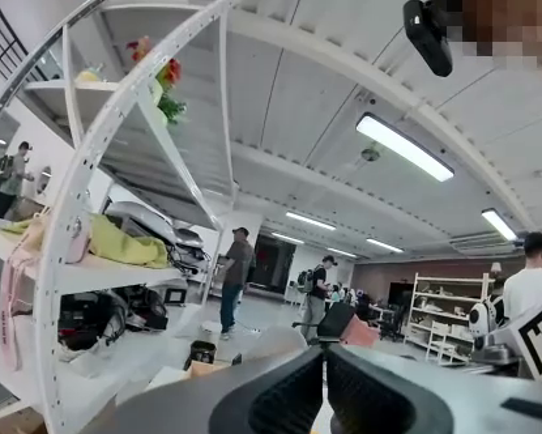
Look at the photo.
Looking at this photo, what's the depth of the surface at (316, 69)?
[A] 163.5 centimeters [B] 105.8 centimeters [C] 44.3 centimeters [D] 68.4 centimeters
A
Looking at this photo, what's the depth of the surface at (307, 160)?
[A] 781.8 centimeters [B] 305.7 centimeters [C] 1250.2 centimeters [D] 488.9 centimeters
B
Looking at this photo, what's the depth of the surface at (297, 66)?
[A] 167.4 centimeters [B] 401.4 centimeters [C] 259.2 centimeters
A
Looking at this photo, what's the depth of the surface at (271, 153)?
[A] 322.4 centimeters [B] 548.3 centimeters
A
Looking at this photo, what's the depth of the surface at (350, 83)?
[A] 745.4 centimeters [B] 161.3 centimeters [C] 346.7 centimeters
B
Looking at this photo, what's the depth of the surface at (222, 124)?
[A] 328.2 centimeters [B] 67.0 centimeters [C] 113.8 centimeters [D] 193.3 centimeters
C
